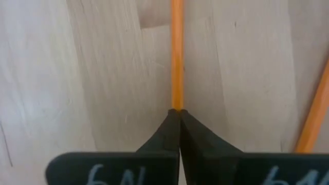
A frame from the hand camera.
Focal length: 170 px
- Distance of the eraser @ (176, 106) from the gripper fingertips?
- 10 mm
